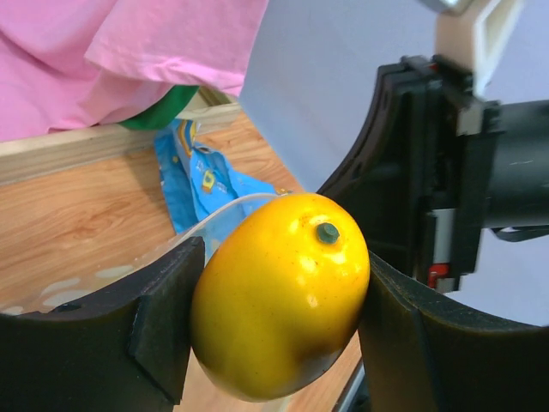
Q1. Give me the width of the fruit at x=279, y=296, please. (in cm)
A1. approx. 5.2 centimetres

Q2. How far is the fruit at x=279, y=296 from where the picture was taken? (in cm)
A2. approx. 9.5 centimetres

